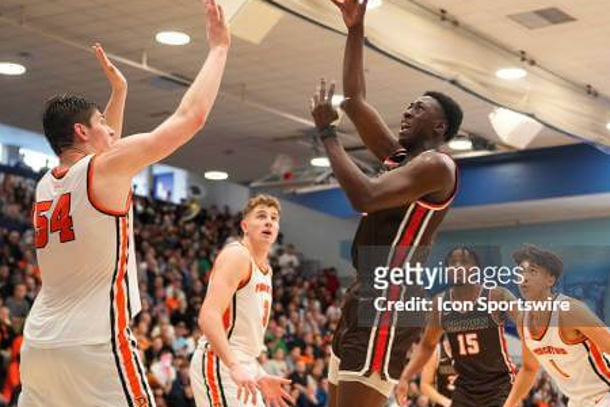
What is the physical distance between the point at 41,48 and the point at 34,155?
28.2 ft

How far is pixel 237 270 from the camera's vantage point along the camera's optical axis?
23.4ft

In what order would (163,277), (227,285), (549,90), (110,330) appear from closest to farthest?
(110,330) → (227,285) → (549,90) → (163,277)

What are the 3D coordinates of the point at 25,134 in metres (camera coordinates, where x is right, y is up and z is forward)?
(-5.75, 1.41, 24.84)

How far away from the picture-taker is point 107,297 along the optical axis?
4.89 m

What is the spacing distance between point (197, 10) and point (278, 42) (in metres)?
1.64

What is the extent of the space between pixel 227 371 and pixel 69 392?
8.09 ft

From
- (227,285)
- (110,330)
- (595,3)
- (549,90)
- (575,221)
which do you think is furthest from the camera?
(575,221)

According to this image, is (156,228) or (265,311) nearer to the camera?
(265,311)

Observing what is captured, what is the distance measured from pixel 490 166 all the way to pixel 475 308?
14.3 meters

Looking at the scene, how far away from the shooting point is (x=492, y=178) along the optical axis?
23.7 metres

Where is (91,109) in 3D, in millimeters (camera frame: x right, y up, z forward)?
(-921, 407, 5224)

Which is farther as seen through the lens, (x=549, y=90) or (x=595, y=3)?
(x=549, y=90)

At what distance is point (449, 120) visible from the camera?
5811 millimetres

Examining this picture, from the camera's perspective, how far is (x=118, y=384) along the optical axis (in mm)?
4724

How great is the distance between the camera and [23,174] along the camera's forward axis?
21.9 meters

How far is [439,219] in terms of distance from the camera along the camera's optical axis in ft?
19.0

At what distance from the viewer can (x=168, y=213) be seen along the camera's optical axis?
82.0 ft

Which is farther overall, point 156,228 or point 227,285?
point 156,228

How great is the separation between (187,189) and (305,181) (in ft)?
22.1

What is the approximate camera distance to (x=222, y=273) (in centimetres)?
709

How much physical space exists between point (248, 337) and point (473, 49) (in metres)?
9.43

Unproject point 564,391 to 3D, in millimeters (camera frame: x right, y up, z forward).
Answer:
(1614, -1167, 7594)
